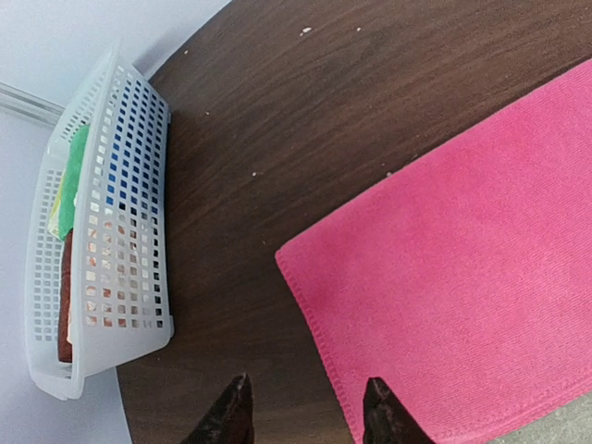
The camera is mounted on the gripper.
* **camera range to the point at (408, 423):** 2.5 in
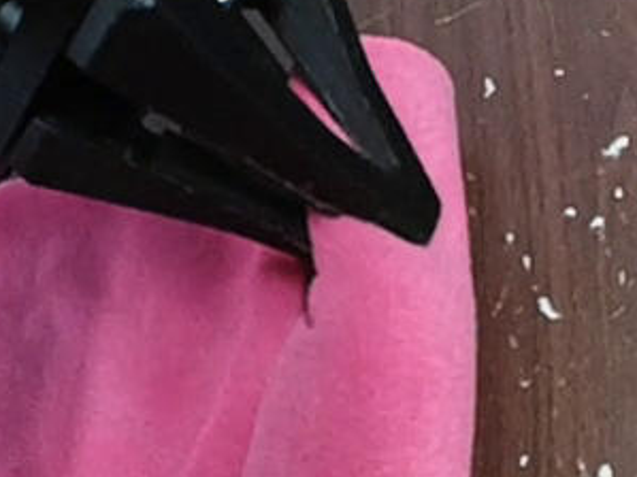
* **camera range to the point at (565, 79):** 7.3 in
